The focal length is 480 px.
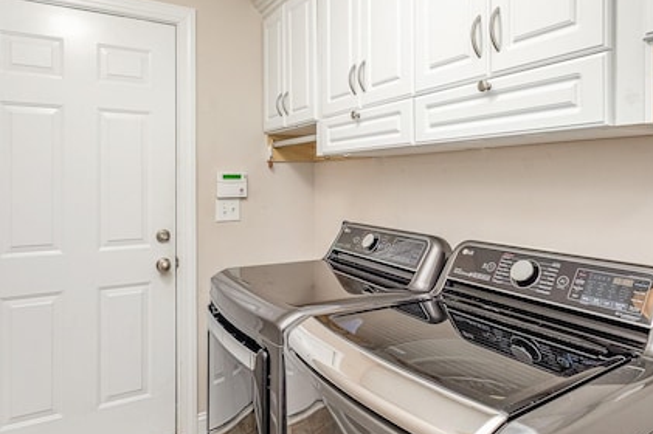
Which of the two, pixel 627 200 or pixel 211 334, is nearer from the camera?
pixel 627 200

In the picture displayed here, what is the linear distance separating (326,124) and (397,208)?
0.47m

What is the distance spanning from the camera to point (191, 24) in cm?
241

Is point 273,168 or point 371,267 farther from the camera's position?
point 273,168

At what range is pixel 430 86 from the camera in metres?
1.38

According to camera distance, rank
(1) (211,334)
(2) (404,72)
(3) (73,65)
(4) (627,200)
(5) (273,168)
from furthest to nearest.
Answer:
1. (5) (273,168)
2. (3) (73,65)
3. (1) (211,334)
4. (2) (404,72)
5. (4) (627,200)

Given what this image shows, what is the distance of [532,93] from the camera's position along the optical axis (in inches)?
43.2

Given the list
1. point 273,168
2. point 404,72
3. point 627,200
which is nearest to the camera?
point 627,200

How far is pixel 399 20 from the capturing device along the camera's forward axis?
58.7 inches

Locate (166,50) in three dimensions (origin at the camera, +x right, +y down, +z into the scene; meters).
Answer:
(-0.79, -0.83, 2.38)

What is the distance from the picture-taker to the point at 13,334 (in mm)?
2188

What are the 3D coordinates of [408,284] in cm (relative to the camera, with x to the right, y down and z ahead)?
(28, 23, 166)

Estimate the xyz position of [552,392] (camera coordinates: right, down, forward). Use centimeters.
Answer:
(38, 29, 81)

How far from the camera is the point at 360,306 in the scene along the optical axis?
1.41m

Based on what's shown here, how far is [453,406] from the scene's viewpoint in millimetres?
791

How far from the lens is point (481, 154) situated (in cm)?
167

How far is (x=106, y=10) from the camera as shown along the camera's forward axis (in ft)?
7.34

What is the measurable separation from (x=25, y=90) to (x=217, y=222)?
3.38 ft

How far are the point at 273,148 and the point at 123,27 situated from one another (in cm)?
93

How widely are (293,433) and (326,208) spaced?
158cm

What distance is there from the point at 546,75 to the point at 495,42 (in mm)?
175

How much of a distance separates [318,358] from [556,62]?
0.84m
